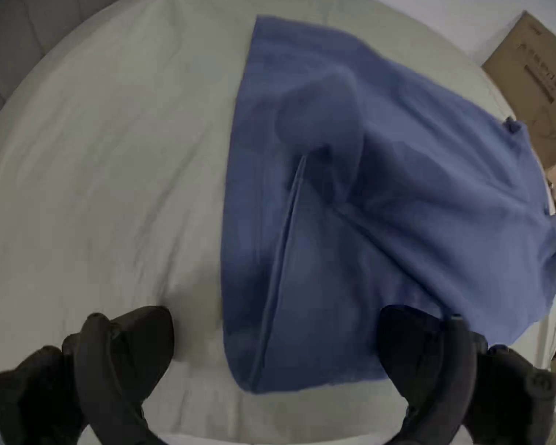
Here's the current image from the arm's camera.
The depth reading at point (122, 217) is 81 mm.
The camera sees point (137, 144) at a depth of 91 mm.
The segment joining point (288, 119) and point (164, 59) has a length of 116 mm.
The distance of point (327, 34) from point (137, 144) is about 204 mm.
